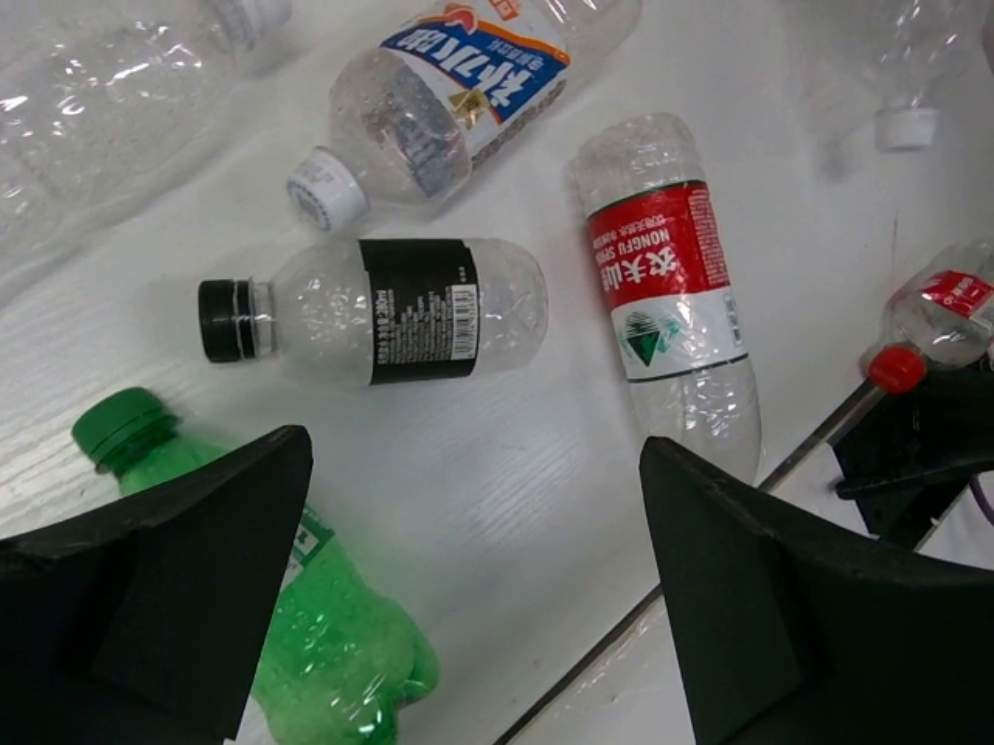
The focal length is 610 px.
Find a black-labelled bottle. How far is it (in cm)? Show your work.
Position in the image: (357, 311)
Endpoints: (200, 326), (546, 299)
Apparent span = sqrt((546 - 200)^2 + (326 - 299)^2) = 347 px
Actual span: about 13.3 cm
Depth = focal length * actual span / apparent span = 610 * 13.3 / 347 = 23.4 cm
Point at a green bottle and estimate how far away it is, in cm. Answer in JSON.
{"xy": [347, 658], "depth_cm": 20.6}
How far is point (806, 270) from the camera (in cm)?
41.7
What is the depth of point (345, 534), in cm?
26.9
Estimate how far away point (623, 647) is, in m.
0.322
